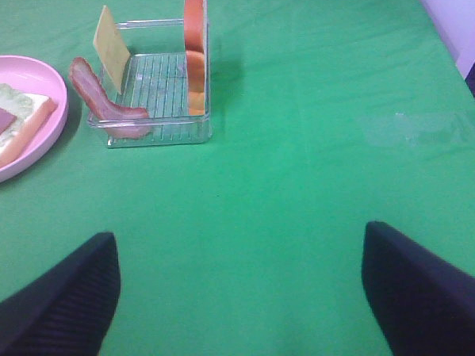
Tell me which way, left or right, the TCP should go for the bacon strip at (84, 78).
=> For the bacon strip at (84, 78), it's left.
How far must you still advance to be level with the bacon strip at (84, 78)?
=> Approx. 12.9 in.
